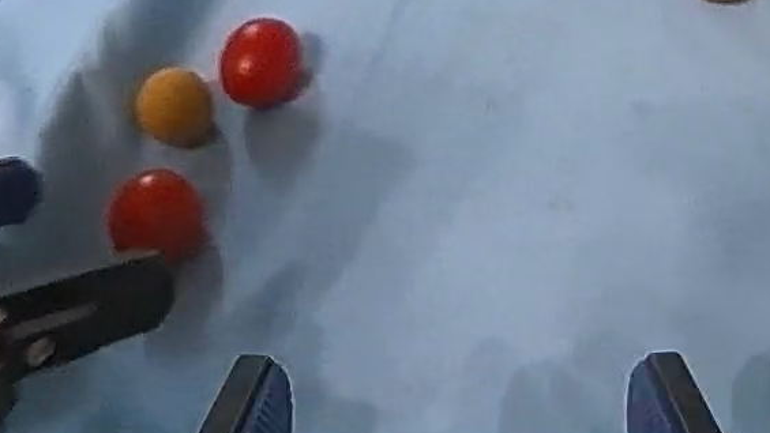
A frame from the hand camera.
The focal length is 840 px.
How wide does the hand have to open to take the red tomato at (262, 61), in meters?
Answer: About 0.027 m, judging by the image.
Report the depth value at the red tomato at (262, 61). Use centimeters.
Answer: Around 25.5 cm.
